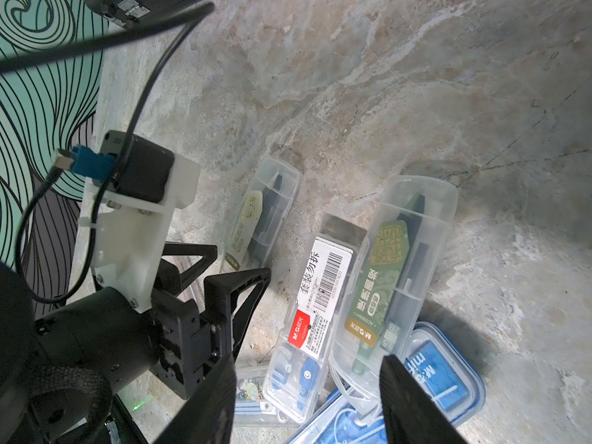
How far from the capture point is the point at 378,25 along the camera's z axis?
0.191 meters

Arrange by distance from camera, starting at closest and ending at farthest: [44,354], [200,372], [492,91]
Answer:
1. [44,354]
2. [492,91]
3. [200,372]

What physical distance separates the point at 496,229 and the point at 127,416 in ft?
1.662

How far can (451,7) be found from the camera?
166 mm

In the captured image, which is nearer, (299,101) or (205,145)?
(299,101)

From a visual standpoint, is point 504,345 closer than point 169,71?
Yes

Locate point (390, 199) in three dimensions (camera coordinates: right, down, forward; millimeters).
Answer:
(63, -14, 172)

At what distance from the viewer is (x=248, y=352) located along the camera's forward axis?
0.823 feet

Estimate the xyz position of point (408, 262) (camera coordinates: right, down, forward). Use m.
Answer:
(0.069, 0.022, 0.157)

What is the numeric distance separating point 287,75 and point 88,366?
23.9 cm

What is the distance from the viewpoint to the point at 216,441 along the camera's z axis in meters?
0.081

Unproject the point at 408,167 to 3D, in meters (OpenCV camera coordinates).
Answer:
(0.078, -0.035, 0.179)

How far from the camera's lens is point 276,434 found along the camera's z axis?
0.234m

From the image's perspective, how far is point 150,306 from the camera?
0.548 feet

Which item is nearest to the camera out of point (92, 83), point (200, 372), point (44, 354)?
point (44, 354)

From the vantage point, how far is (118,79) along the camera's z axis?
41.2cm

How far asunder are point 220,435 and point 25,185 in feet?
1.960

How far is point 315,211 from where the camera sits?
0.216 m

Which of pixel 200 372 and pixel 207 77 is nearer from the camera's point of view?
pixel 200 372

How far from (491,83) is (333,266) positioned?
14.5 cm

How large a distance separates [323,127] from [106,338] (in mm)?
196

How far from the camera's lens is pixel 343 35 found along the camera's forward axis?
0.675 ft

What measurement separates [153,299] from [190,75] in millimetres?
256
